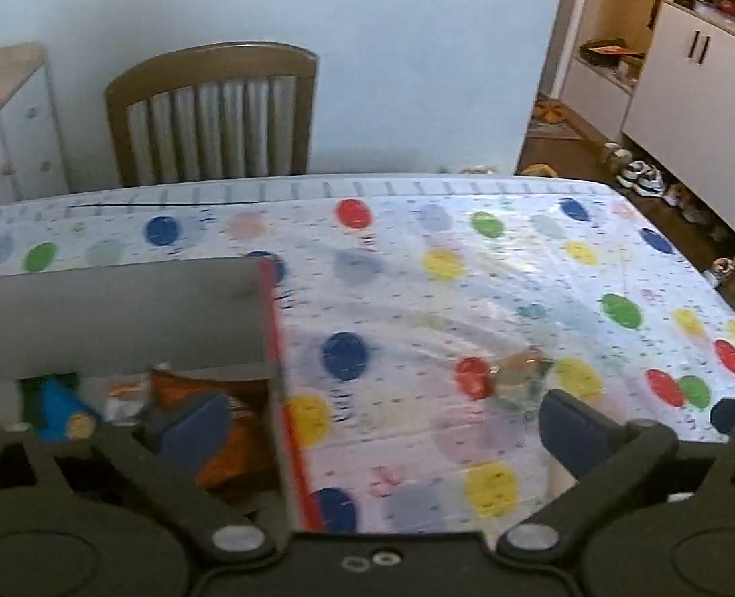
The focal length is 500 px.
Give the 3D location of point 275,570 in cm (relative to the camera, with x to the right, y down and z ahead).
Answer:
(-1.2, 3.5, 5.7)

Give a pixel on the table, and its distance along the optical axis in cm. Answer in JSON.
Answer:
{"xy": [533, 277], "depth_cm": 50.0}

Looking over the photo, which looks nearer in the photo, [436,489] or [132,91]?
[436,489]

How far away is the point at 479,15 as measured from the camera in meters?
1.072

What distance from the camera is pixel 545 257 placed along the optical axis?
0.527m

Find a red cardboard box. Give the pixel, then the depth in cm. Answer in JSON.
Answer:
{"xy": [269, 349], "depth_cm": 27.5}

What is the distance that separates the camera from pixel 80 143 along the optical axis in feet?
3.428

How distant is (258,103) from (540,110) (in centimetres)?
230.7

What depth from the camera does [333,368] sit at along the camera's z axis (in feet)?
1.291

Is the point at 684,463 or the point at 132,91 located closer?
the point at 684,463

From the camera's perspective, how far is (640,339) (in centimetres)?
44.7

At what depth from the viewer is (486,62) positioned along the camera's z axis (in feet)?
3.847

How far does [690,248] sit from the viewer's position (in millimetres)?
1954

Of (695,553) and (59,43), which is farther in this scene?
(59,43)

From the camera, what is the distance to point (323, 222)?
528 millimetres

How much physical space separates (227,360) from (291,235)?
0.178 metres

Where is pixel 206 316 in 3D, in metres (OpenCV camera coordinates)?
(-0.113, 0.013, 0.339)

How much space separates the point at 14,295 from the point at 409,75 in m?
1.087

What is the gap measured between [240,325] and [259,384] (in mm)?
46
